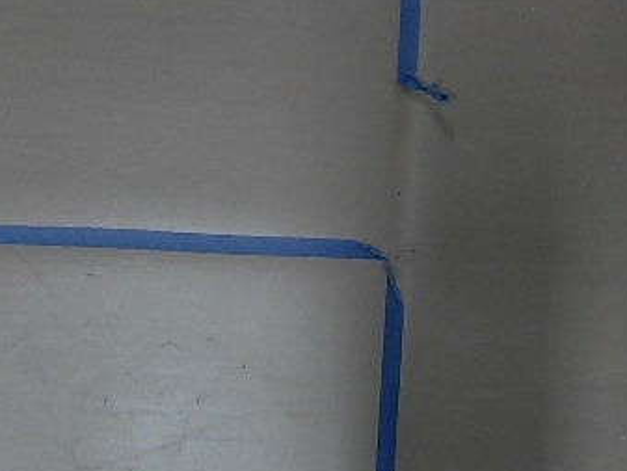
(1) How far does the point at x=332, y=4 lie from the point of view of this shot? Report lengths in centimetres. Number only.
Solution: 44.2
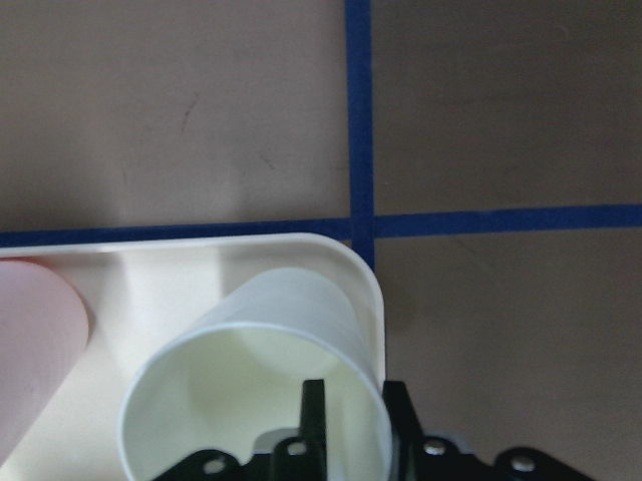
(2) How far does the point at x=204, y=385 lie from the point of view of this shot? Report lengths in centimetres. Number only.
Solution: 19.1
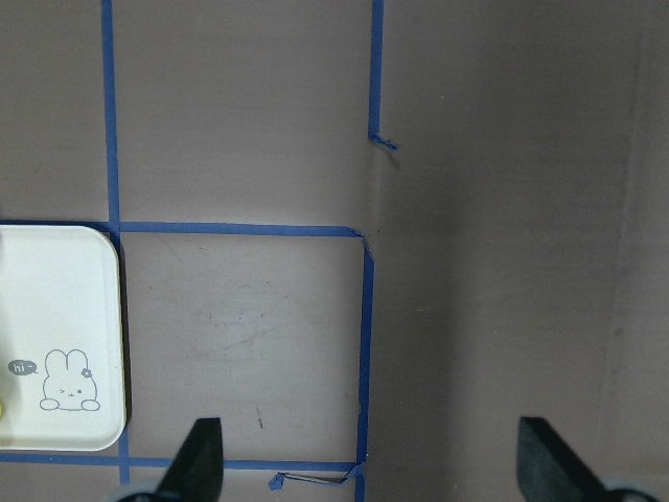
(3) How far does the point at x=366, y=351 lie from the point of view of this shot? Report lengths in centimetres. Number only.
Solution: 47.5
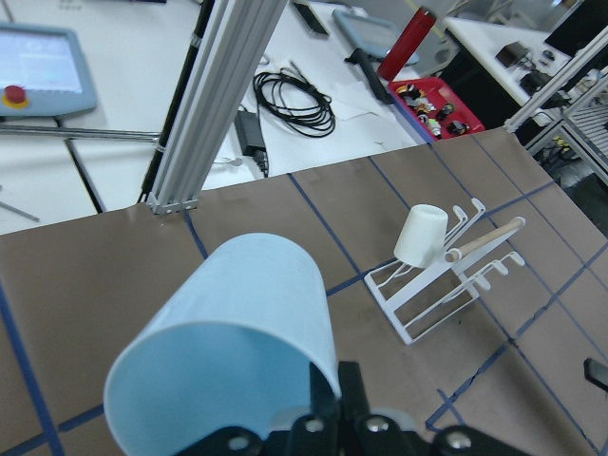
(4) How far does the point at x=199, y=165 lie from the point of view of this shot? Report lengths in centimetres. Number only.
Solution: 58.8
